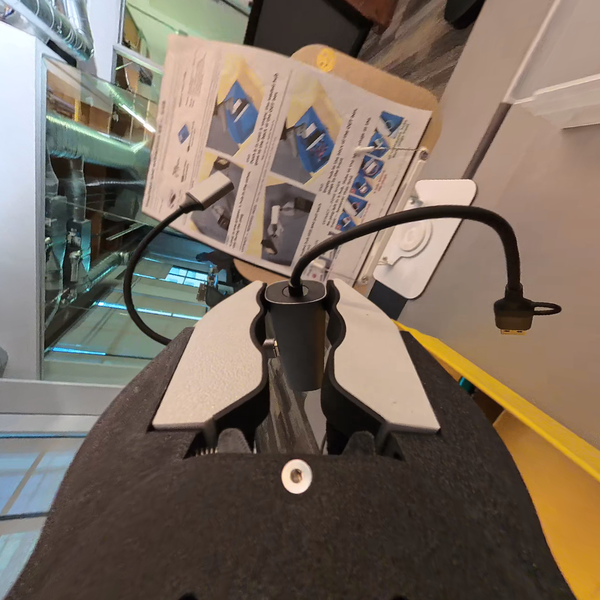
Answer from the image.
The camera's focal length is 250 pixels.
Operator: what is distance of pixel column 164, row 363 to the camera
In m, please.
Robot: 0.078 metres
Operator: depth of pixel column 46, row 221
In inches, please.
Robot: 106.6 inches
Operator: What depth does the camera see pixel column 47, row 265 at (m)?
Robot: 2.845 metres
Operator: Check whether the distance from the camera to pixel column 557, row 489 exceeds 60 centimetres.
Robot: no
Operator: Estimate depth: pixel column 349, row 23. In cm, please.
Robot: 69.4 centimetres
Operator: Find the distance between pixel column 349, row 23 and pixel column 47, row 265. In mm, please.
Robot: 3697 millimetres
